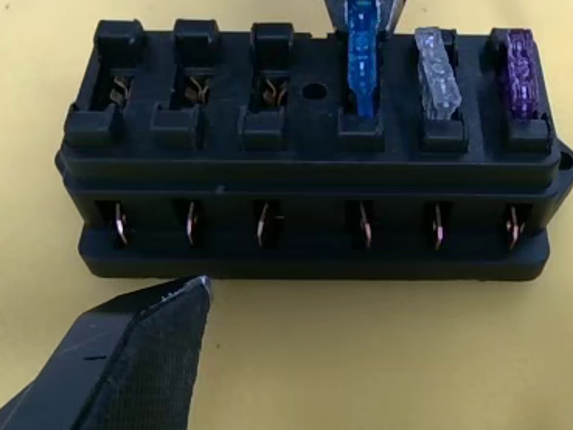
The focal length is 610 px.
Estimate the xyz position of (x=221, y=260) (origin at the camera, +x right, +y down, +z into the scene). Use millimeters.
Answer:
(-12, 9, 119)

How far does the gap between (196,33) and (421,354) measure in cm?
7.4

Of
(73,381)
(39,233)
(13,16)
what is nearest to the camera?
(73,381)

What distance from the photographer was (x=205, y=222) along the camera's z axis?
0.396ft

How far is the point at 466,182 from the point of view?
0.107 m

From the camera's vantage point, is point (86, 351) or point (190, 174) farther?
point (190, 174)

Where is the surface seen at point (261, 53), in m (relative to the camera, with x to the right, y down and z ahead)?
(-0.004, -0.031, 0.119)

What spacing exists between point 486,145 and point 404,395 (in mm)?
47

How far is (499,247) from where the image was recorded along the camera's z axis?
11.4cm

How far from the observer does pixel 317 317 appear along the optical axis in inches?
4.70

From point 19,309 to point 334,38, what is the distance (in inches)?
3.25

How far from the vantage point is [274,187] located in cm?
11.1

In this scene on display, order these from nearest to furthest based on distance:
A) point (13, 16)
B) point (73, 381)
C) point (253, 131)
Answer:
point (73, 381), point (253, 131), point (13, 16)

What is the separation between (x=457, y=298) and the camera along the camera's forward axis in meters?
0.119

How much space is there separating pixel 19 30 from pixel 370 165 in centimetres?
11.7

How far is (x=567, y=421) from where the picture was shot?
0.101 meters

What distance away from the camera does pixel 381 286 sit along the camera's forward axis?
12.2 cm

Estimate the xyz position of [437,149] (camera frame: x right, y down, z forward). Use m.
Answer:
(0.026, -0.011, 0.104)

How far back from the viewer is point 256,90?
11.9 cm

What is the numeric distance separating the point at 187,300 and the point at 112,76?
0.179 ft

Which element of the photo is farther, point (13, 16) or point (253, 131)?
point (13, 16)

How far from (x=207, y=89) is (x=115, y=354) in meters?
0.066

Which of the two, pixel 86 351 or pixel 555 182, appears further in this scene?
pixel 555 182
